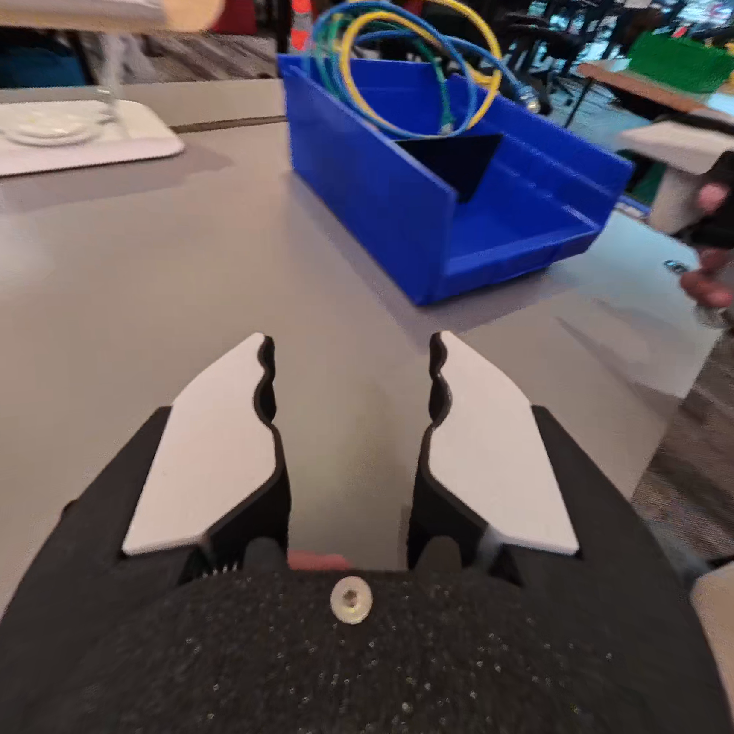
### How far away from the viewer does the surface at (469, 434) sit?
0.082 metres

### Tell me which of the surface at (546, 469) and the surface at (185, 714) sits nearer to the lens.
the surface at (185, 714)

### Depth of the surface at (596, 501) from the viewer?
0.068 metres

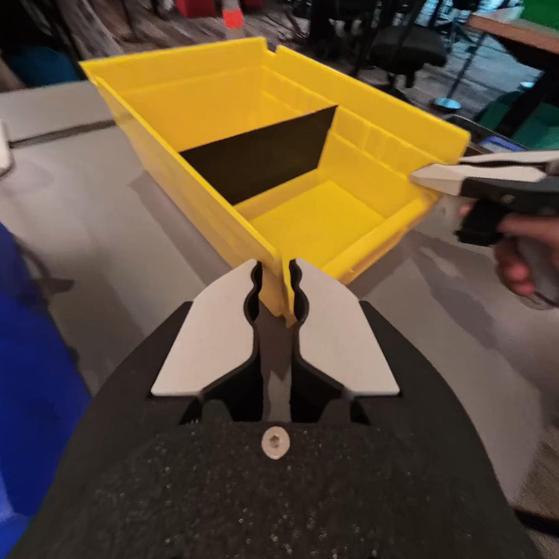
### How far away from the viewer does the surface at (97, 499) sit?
0.041 metres

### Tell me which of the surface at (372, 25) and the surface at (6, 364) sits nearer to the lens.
the surface at (6, 364)

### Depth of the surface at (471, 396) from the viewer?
0.183 metres

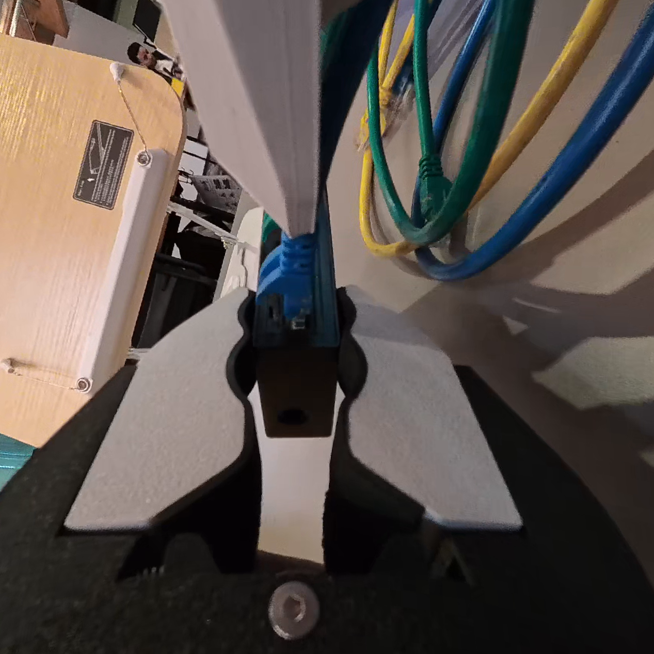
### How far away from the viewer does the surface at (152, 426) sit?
0.076 metres

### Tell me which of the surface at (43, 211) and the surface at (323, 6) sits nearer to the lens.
the surface at (323, 6)

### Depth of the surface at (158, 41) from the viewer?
3.384 metres

